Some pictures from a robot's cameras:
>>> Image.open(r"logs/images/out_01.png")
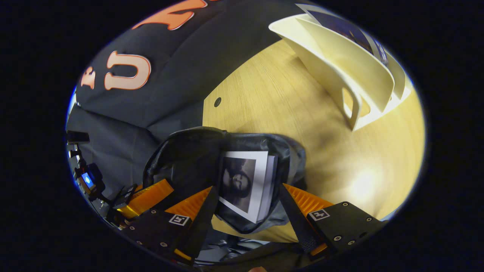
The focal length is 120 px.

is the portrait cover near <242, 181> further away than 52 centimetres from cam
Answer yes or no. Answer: No.
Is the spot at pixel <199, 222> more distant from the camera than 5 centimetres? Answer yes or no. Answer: Yes.
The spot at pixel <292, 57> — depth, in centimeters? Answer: 29.6 centimetres.
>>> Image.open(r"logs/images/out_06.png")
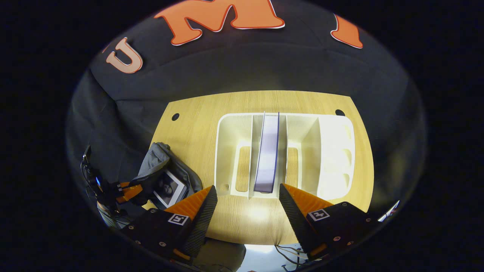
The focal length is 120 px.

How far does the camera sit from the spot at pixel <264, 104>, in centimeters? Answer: 52.0 centimetres.
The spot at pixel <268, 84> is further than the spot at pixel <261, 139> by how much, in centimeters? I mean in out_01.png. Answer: 8.6 centimetres.
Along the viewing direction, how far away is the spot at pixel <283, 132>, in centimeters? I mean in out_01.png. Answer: 27.4 centimetres.
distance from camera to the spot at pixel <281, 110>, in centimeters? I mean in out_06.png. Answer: 48.3 centimetres.
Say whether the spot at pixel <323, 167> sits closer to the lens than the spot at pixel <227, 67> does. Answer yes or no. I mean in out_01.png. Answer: Yes.
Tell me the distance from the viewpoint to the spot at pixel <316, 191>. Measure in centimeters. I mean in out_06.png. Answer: 20.4 centimetres.
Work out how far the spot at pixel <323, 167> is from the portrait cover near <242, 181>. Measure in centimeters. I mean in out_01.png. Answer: 17.4 centimetres.
